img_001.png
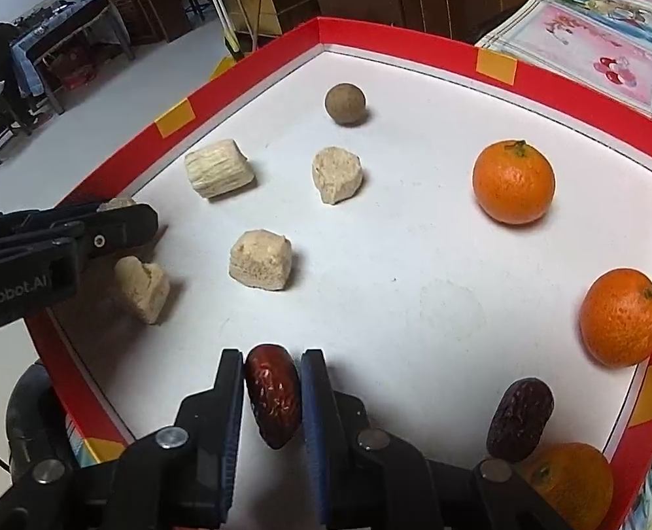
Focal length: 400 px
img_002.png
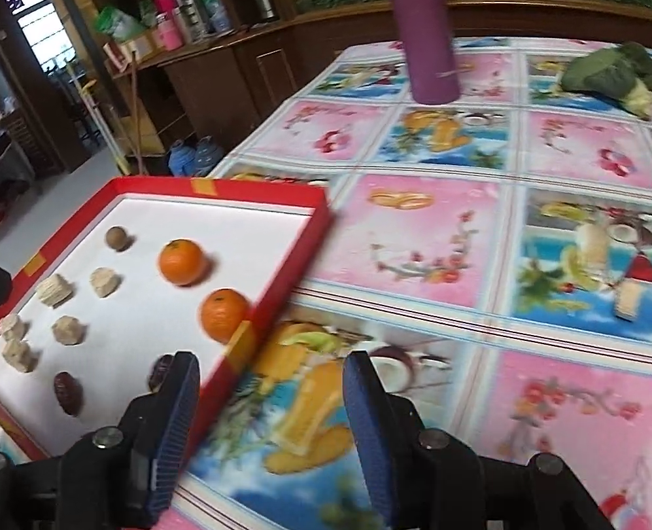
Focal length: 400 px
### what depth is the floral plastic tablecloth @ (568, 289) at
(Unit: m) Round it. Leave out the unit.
0.22

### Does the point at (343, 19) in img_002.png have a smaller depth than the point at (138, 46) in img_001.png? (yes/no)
Yes.

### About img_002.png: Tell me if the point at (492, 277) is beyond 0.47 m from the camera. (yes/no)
No.

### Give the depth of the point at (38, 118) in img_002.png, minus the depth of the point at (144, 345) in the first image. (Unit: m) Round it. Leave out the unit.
2.59

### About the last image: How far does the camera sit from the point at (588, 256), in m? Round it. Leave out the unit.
0.23

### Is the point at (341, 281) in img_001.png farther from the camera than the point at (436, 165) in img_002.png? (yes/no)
No.

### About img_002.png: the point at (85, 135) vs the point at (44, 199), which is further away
point at (85, 135)

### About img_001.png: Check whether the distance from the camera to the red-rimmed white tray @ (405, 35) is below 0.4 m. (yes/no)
Yes.

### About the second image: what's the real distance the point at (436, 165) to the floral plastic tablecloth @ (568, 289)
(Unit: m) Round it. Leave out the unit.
0.17

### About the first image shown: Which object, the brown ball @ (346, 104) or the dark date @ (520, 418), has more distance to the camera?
brown ball

